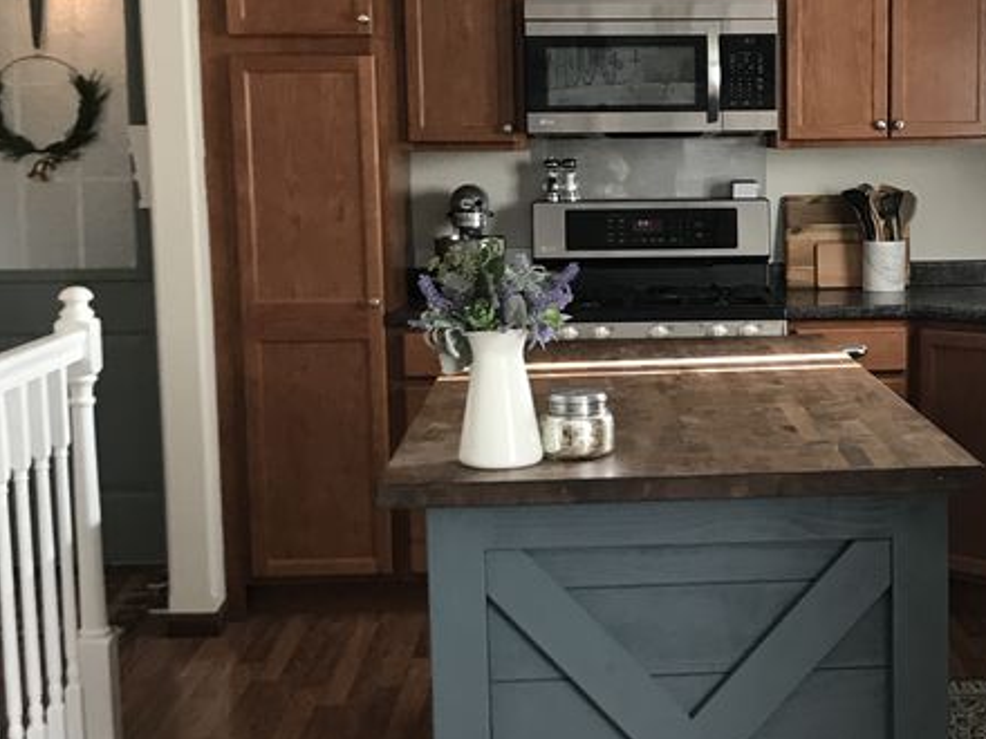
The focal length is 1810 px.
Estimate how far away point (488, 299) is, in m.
2.86
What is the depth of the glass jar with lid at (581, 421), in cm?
291.0
